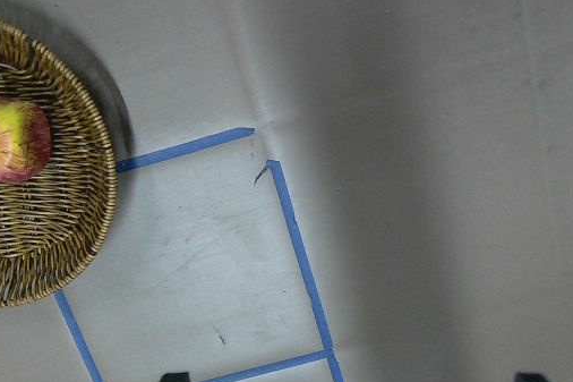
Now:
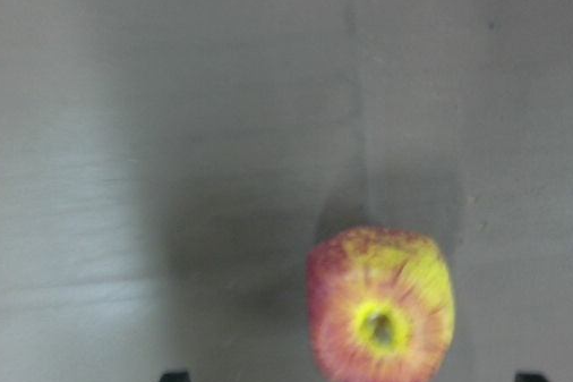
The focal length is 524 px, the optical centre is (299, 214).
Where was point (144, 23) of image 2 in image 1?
out of view
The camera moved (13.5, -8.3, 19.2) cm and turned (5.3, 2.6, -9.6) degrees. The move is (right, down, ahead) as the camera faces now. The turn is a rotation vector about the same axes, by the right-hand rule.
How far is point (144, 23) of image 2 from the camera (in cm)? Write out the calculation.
In image 1: out of view, so can't triangulate
Depth by eye ≈ 25.1 cm
